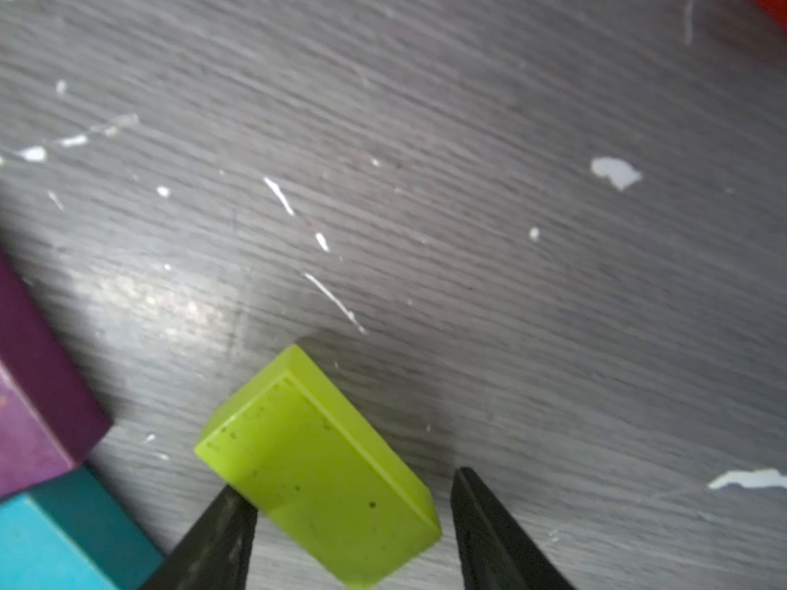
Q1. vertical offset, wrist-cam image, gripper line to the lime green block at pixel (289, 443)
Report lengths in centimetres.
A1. It's 2.7 centimetres up.

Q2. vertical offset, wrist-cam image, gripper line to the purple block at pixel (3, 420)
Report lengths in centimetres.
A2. It's 3.4 centimetres up.

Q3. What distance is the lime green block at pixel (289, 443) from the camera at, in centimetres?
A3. Close to 7.4 centimetres.

